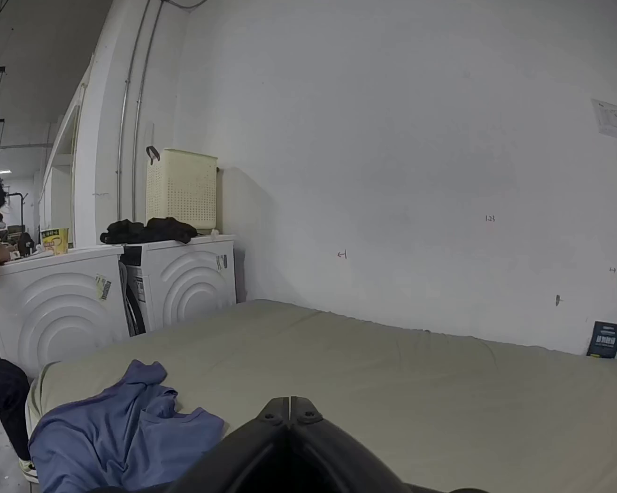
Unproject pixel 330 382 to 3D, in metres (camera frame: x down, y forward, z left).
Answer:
(0.333, 0.601, -0.058)

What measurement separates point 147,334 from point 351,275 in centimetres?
90.9

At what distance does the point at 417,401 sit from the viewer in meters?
0.501

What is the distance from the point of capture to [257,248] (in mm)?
1519

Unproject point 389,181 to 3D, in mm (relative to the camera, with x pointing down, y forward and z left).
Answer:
(-286, 1114, -347)

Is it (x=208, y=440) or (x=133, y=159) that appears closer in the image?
(x=208, y=440)

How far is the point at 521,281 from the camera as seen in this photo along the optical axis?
2.739 ft

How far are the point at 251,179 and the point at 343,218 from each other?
2.044ft

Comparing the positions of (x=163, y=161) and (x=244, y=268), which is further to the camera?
(x=244, y=268)

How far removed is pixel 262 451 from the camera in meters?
0.063

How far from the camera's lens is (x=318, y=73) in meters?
1.245

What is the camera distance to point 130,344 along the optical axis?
736mm

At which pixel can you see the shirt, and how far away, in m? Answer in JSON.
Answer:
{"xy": [118, 434], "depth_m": 0.340}

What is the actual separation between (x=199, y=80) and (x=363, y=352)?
2165 millimetres

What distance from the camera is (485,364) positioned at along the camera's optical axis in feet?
2.118

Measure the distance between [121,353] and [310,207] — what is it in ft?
3.413

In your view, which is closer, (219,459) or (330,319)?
(219,459)

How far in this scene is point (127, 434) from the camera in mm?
337
